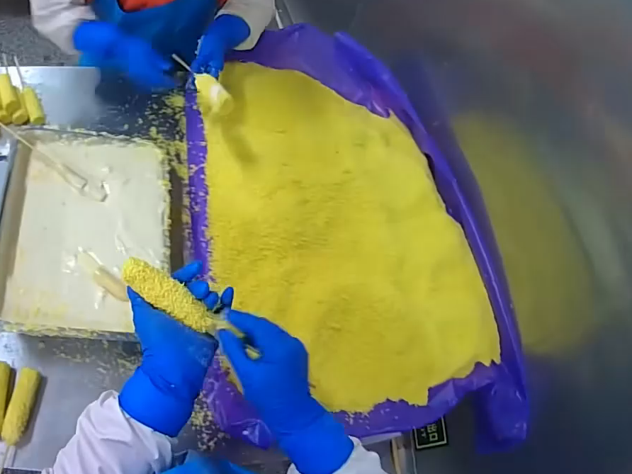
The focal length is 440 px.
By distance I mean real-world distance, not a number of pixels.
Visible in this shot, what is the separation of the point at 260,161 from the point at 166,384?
1.713 feet

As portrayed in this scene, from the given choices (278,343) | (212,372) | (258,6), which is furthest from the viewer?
(258,6)

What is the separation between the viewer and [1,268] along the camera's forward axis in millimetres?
532

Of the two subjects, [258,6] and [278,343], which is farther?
[258,6]

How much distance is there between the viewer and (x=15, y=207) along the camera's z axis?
589mm

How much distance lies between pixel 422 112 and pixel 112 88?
783 mm

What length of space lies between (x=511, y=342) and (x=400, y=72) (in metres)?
0.859

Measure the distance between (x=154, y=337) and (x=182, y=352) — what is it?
0.034 metres

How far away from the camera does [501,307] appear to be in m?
0.851

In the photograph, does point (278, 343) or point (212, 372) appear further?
point (212, 372)

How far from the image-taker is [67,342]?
59.6cm

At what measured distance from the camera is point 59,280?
57.9 cm

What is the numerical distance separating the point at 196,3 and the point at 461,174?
0.696 m

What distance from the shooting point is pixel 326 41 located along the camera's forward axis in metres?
1.109

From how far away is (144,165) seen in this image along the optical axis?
2.425ft

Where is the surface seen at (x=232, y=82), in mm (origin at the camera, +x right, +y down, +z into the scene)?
(-178, -350, 935)

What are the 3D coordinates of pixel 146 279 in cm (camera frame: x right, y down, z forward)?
(-17.6, 4.7, 43.3)

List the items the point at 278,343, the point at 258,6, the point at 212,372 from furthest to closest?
the point at 258,6
the point at 212,372
the point at 278,343

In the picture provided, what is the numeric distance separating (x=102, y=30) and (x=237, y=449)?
2.572ft

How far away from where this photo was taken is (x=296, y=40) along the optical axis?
106.1cm

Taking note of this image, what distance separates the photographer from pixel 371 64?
3.736ft

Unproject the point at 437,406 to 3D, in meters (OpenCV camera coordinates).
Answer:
(0.242, 0.307, 0.751)
